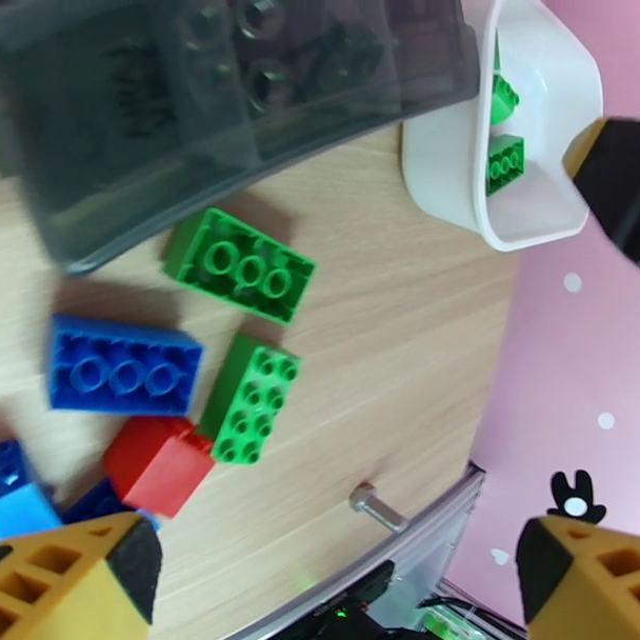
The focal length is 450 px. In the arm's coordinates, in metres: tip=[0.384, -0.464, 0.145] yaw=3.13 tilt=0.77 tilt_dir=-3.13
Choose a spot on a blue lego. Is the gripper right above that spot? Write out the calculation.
Blue lego: at (107, 367)
Spot straight below the gripper: (144, 365)
Error right in the image ≈ -0.015 m
Error up in the image ≈ 0.005 m
Image right, in the arm's axes = (cos(yaw), sin(yaw)) = (cos(3.13), sin(3.13)) = (-1.000, 0.012)
Image up, in the arm's axes = (-sin(yaw), cos(yaw)) = (-0.012, -1.000)
Move = error right · image right + error up · image up = -0.015 · (-1.000, 0.012) + 0.005 · (-0.012, -1.000) = (0.015, -0.005) m
Target = tip + move = (0.384, -0.464) + (0.015, -0.005) = (0.399, -0.469) m
Distance to move = √(0.015² + (-0.005)²) = 0.016 m
Lined up (within 0.02 m)? 0.016 < 0.02, so yes
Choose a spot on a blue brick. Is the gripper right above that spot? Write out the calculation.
Blue brick: at (99, 503)
Spot straight below the gripper: (144, 365)
Error right in the image ≈ -0.039 m
Error up in the image ≈ -0.067 m
Image right, in the arm's axes = (cos(yaw), sin(yaw)) = (cos(3.13), sin(3.13)) = (-1.000, 0.012)
Image up, in the arm's axes = (-sin(yaw), cos(yaw)) = (-0.012, -1.000)
Move = error right · image right + error up · image up = -0.039 · (-1.000, 0.012) + (-0.067) · (-0.012, -1.000) = (0.040, 0.067) m
Target = tip + move = (0.384, -0.464) + (0.040, 0.067) = (0.424, -0.397) m
Distance to move = √(0.040² + 0.067²) = 0.078 m
Lined up (within 0.02 m)? 0.078 ≥ 0.02, so no
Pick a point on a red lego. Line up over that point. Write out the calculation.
Red lego: at (157, 461)
Spot straight below the gripper: (144, 365)
Error right in the image ≈ -0.008 m, after correcting for the viewing angle (in raw pixels, the point is right of the landing spot)
Error up in the image ≈ -0.040 m
Image right, in the arm's axes = (cos(yaw), sin(yaw)) = (cos(3.13), sin(3.13)) = (-1.000, 0.012)
Image up, in the arm's axes = (-sin(yaw), cos(yaw)) = (-0.012, -1.000)
Move = error right · image right + error up · image up = -0.008 · (-1.000, 0.012) + (-0.040) · (-0.012, -1.000) = (0.008, 0.040) m
Target = tip + move = (0.384, -0.464) + (0.008, 0.040) = (0.392, -0.424) m
Distance to move = √(0.008² + 0.040²) = 0.041 m
Lined up before the move (within 0.02 m)? 0.041 ≥ 0.02, so no
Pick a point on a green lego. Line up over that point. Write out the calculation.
Green lego: at (219, 256)
Spot straight below the gripper: (144, 365)
Error right in the image ≈ 0.042 m
Error up in the image ≈ 0.032 m
Image right, in the arm's axes = (cos(yaw), sin(yaw)) = (cos(3.13), sin(3.13)) = (-1.000, 0.012)
Image up, in the arm's axes = (-sin(yaw), cos(yaw)) = (-0.012, -1.000)
Move = error right · image right + error up · image up = 0.042 · (-1.000, 0.012) + 0.032 · (-0.012, -1.000) = (-0.042, -0.031) m
Target = tip + move = (0.384, -0.464) + (-0.042, -0.031) = (0.342, -0.495) m
Distance to move = √((-0.042)² + (-0.031)²) = 0.052 m
Lined up before the move (within 0.02 m)? 0.052 ≥ 0.02, so no
